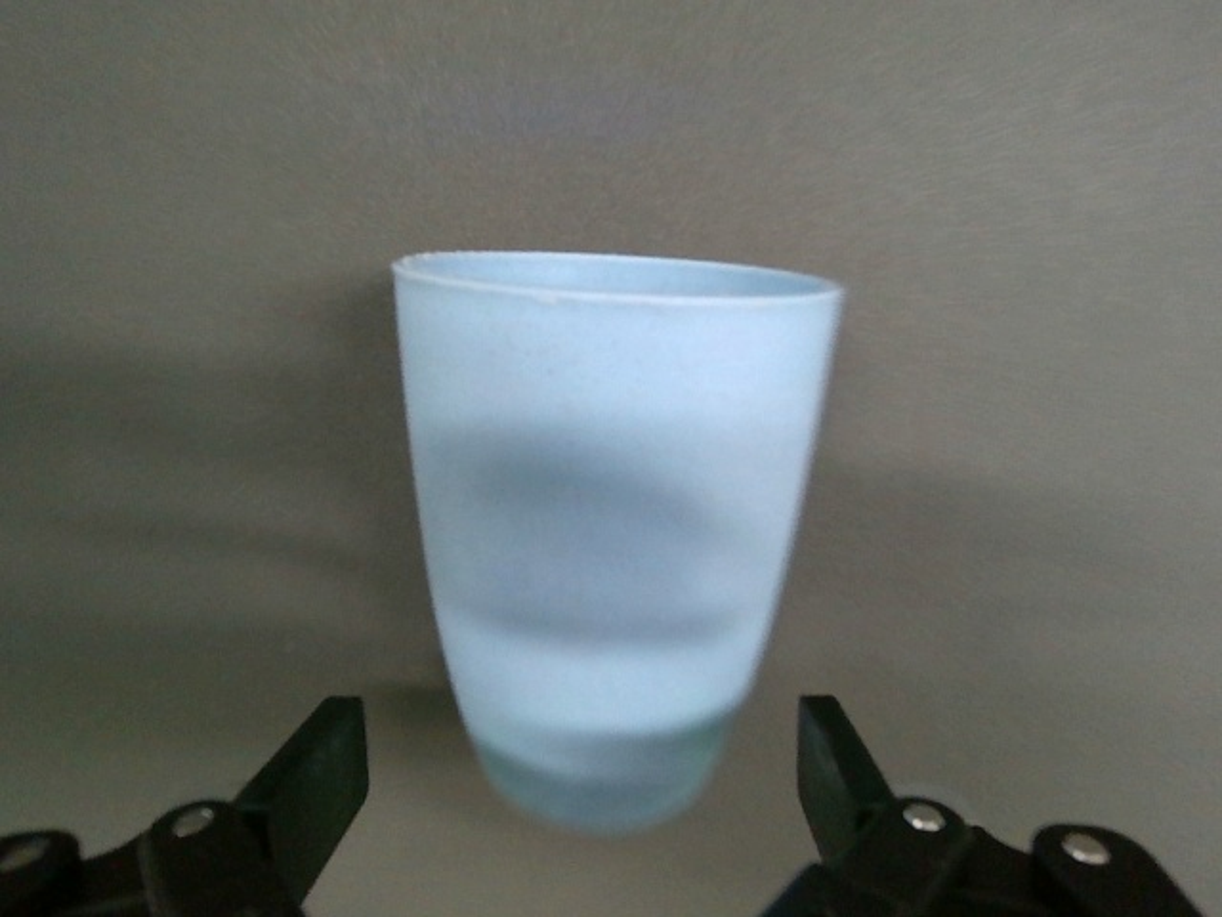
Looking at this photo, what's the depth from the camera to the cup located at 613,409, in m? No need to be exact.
Close to 0.12 metres.
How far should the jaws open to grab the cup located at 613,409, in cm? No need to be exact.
8 centimetres or so.
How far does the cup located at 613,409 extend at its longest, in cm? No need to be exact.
Somewhere around 12 centimetres.
